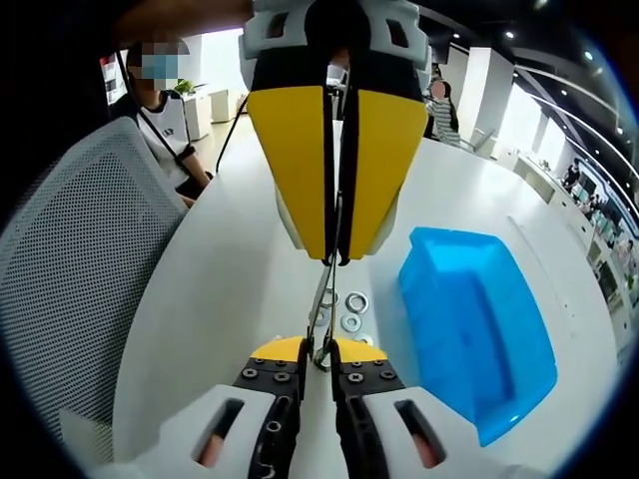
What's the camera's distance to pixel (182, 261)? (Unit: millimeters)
approximately 174 mm
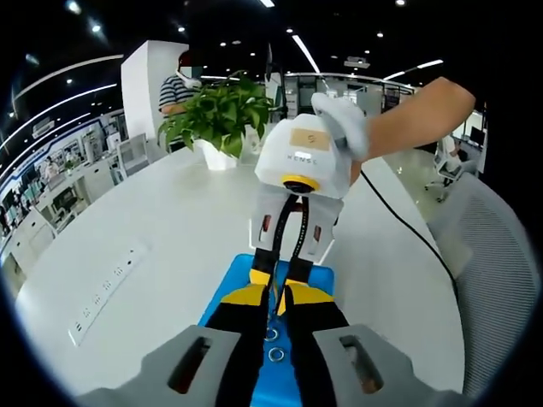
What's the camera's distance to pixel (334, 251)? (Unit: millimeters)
approximately 279 mm
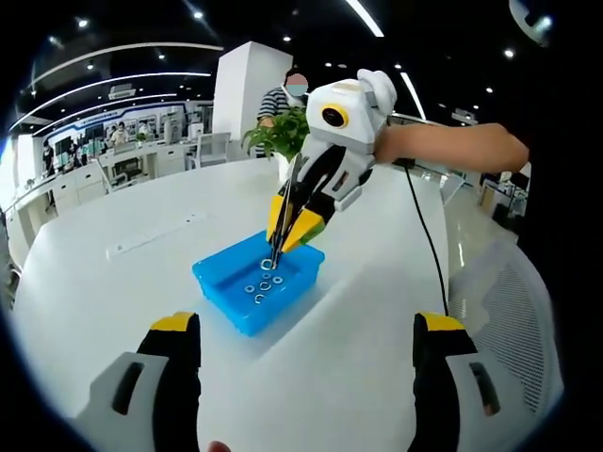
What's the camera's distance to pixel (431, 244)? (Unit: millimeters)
approximately 470 mm
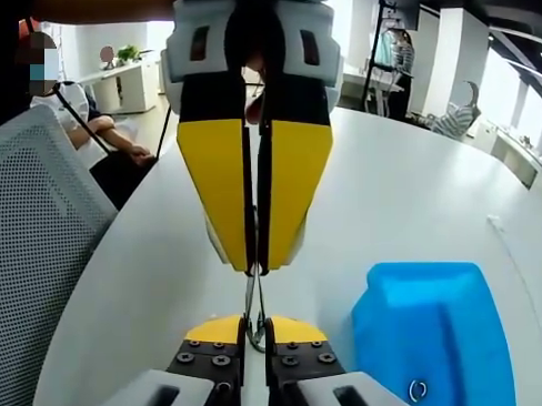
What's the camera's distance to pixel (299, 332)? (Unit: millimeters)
approximately 89 mm
